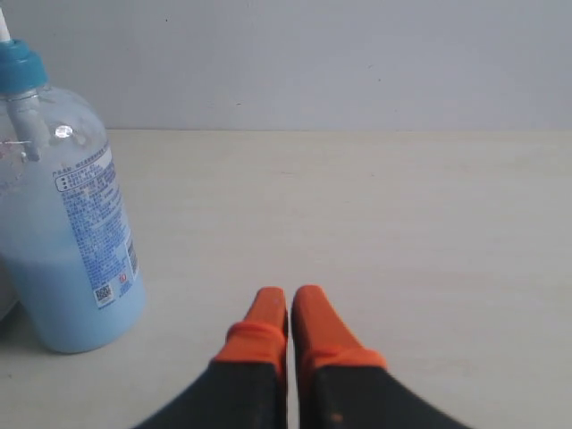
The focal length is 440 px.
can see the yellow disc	N
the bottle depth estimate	28.5 cm
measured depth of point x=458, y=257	41.9 cm
